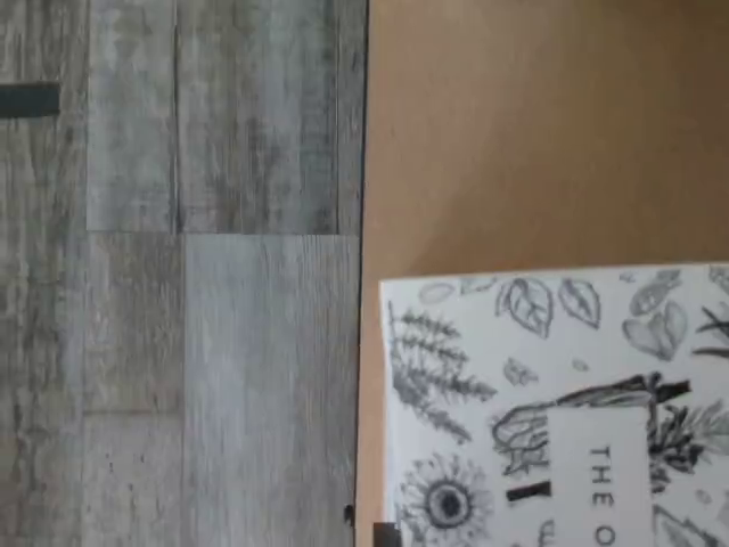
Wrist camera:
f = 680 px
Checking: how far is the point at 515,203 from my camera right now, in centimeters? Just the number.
29.1
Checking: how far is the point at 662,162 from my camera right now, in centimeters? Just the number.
29.0
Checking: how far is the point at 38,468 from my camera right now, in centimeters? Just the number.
36.7
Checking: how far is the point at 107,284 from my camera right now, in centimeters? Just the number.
36.8
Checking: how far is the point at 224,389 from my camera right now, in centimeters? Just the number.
36.6
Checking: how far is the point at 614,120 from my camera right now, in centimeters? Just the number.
29.0
